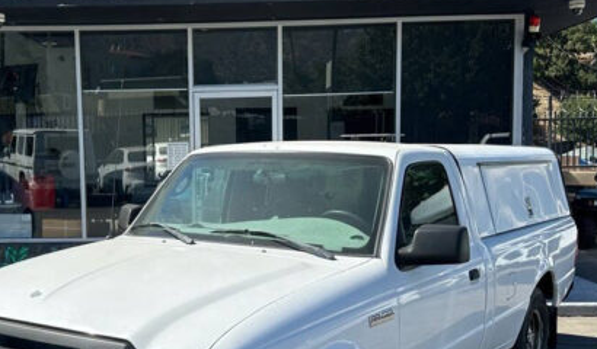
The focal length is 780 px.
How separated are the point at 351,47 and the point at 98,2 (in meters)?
3.48

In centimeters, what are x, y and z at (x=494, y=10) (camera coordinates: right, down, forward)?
(241, -203, 1023)

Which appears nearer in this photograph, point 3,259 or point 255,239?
point 255,239

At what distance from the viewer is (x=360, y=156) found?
4444 mm

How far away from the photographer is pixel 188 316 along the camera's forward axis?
9.99ft

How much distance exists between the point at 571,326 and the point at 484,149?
3.52m

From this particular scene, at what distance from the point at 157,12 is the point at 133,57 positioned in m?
1.09

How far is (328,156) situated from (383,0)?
199 inches

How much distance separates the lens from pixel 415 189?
4.47 metres

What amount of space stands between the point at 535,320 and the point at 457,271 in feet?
6.09

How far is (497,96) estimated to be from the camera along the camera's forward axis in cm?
1064

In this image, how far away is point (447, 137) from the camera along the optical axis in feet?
34.8

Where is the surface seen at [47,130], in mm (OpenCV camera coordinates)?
(-3311, -594, 10067)

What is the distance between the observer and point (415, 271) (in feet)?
13.5

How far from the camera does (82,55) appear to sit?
10063 millimetres

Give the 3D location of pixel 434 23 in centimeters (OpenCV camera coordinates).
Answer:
(174, -194, 1053)

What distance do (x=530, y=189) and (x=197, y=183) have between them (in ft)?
9.39

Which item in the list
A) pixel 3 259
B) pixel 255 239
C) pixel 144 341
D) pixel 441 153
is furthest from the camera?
pixel 3 259

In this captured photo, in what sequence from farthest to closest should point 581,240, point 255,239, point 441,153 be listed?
point 581,240, point 441,153, point 255,239

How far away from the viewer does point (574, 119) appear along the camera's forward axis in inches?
704

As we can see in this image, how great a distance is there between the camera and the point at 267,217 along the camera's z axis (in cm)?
431

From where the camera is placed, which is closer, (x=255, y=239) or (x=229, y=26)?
(x=255, y=239)

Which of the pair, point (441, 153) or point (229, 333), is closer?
point (229, 333)
